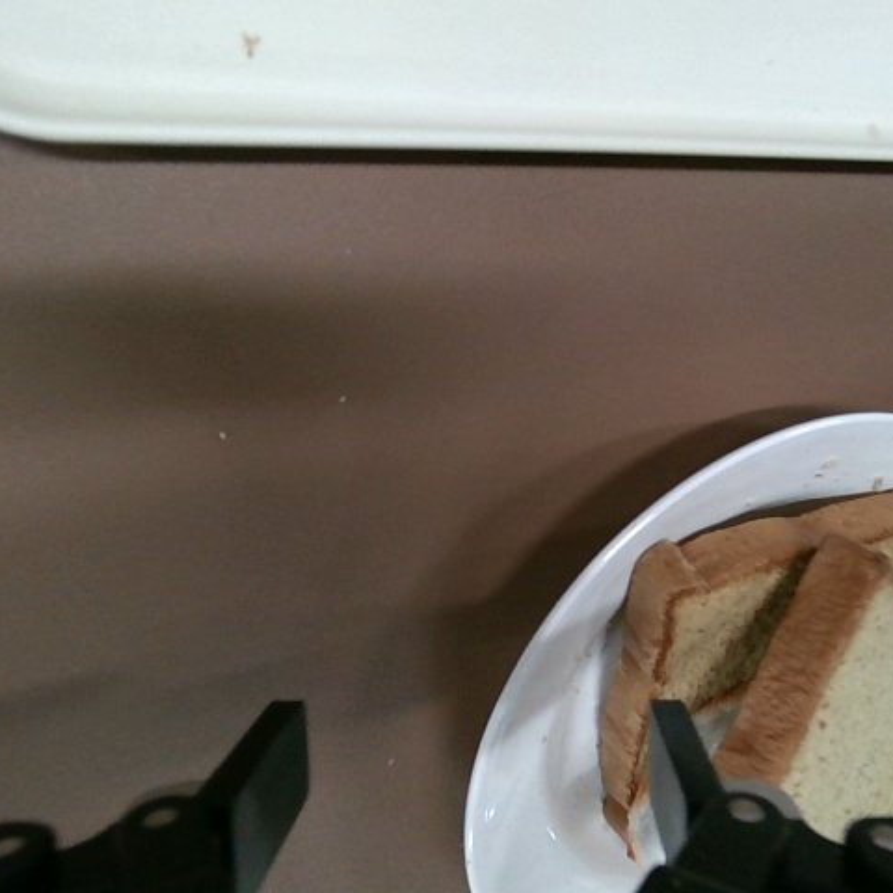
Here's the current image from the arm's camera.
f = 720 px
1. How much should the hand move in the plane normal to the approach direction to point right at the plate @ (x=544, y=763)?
0.7 inches right, 1.5 inches down
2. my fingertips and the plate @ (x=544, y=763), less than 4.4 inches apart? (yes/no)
Yes
